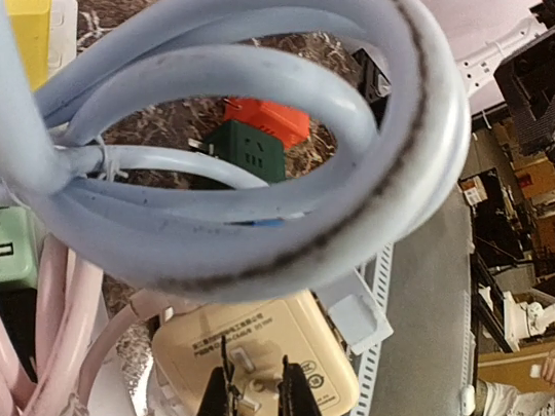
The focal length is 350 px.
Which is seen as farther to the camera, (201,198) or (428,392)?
(428,392)

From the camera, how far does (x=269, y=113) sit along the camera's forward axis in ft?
0.986

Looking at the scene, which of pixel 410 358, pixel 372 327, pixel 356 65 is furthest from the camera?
pixel 356 65

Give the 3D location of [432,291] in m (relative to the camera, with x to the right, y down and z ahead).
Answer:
(0.270, 0.146, 0.565)

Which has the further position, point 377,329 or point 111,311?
point 111,311

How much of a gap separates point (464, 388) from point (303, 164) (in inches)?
21.94

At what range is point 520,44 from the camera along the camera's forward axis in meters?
0.396

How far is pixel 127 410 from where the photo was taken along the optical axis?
19.2cm

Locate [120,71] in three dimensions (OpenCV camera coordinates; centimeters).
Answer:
(-3.1, -2.7, 6.2)

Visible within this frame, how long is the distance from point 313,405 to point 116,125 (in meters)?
0.252

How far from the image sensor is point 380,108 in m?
0.538

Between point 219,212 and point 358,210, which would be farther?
point 219,212

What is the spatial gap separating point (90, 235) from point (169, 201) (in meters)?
0.021

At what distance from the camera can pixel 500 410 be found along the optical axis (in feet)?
2.443

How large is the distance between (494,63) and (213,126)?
41.3 centimetres

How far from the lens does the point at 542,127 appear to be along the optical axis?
4.23 inches

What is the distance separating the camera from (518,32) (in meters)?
0.392

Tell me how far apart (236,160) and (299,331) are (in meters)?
0.173

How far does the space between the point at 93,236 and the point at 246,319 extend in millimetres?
57

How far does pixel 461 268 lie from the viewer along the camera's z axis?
0.720 meters

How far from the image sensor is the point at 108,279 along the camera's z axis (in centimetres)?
21.7

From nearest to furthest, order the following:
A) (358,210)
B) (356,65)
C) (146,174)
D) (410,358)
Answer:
(358,210)
(146,174)
(410,358)
(356,65)

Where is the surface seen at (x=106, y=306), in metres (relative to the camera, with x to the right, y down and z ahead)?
(-0.113, 0.067, 0.210)
